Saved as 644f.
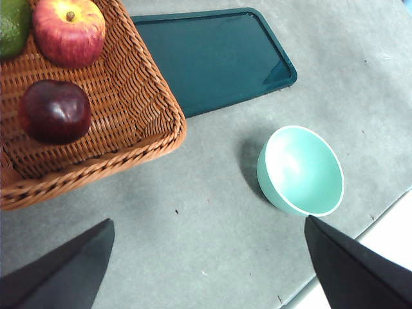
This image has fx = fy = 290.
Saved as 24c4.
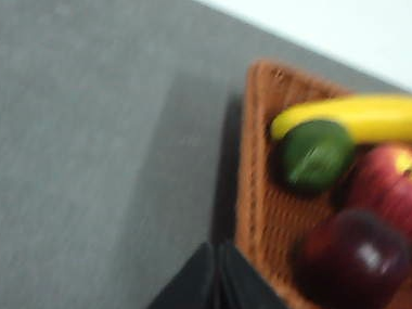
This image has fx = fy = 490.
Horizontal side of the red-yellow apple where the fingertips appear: left
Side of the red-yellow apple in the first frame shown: left.
